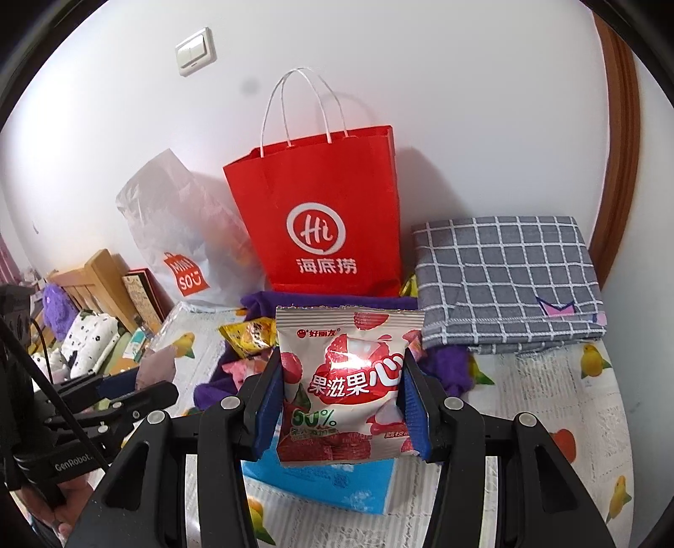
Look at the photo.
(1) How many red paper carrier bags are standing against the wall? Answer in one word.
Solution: One
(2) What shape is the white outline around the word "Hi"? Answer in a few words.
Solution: A round ring
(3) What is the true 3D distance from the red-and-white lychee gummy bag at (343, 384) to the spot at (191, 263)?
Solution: about 16.2 in
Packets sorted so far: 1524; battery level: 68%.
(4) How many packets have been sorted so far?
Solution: So far, 1524 packets have been sorted.
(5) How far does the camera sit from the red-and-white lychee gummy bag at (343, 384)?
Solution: about 3.9 in
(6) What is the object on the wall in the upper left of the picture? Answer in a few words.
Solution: A white light switch
